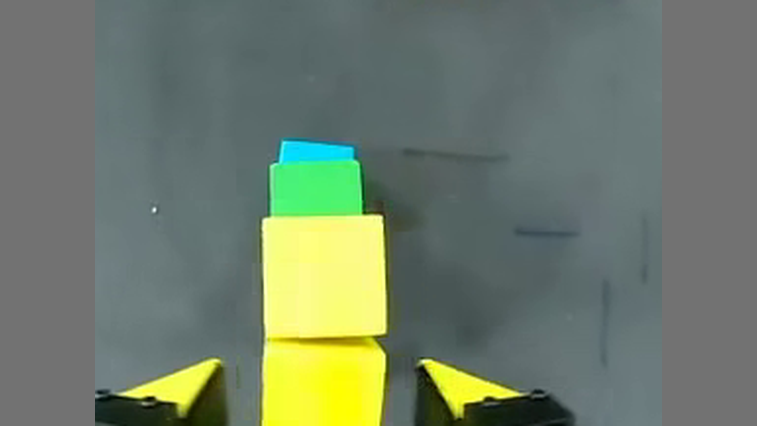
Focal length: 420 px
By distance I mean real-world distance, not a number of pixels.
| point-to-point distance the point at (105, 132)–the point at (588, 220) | 0.263 m |
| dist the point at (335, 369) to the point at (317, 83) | 0.147 m |
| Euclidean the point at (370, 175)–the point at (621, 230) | 0.148 m |
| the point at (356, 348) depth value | 0.099 m |
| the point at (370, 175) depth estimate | 0.196 m |
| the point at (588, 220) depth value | 0.208 m |
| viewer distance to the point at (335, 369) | 0.097 m |
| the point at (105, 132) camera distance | 0.181 m |
